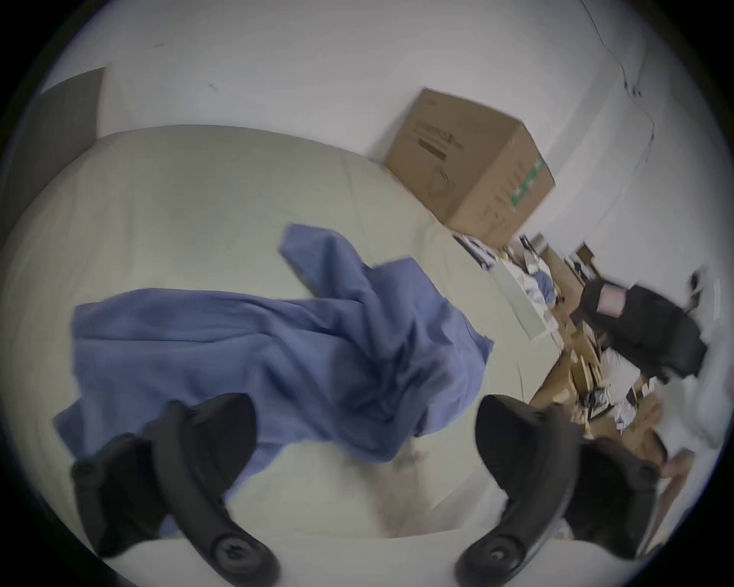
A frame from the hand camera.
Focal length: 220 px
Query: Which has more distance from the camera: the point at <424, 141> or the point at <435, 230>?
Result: The point at <424, 141>
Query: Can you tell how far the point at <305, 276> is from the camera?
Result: 11.2 in
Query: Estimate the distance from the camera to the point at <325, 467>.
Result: 6.0 in
